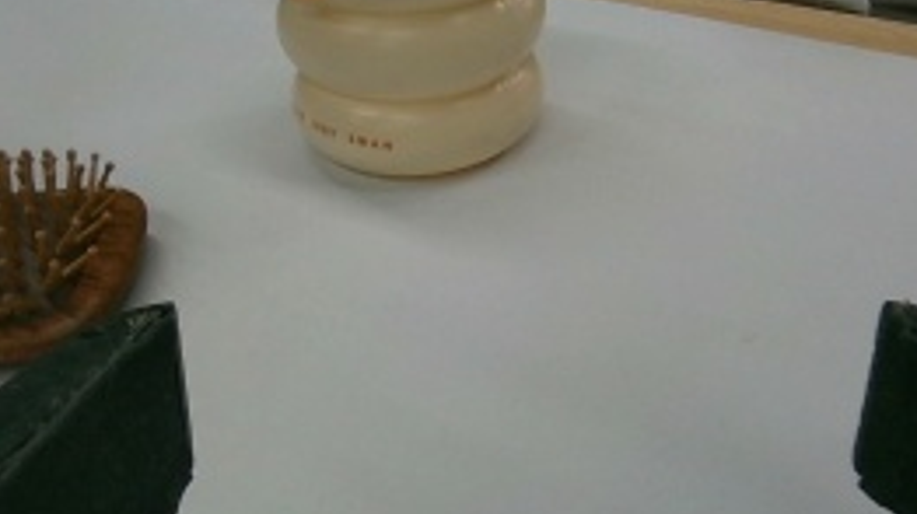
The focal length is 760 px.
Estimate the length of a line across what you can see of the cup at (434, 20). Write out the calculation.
Real size ≈ 9.6 cm
Endpoints: (278, 20), (540, 20)
Apparent size = 540 - 278 = 262 px
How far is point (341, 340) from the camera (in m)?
0.233
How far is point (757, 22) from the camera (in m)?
0.441
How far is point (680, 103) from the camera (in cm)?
33.5
